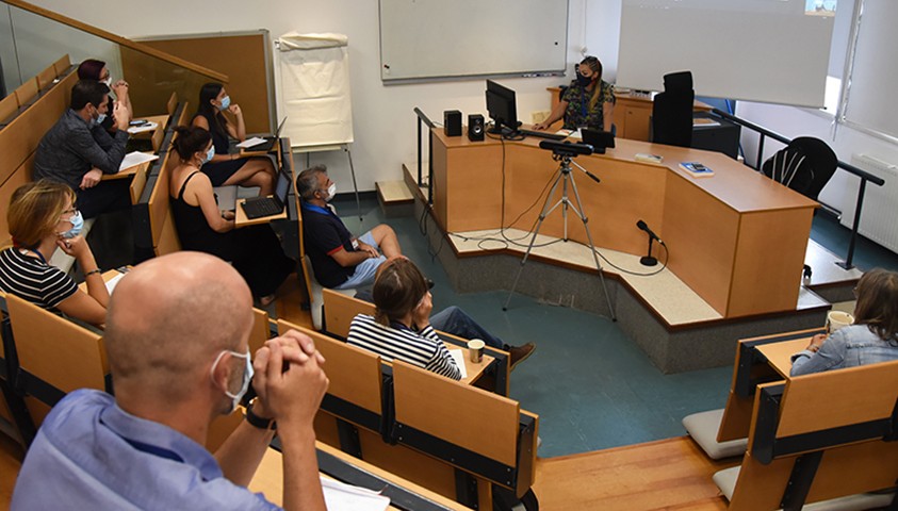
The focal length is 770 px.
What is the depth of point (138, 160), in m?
5.016
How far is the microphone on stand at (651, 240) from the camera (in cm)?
532.4
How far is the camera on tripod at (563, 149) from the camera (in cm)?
510.9
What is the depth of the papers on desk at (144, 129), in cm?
567.6
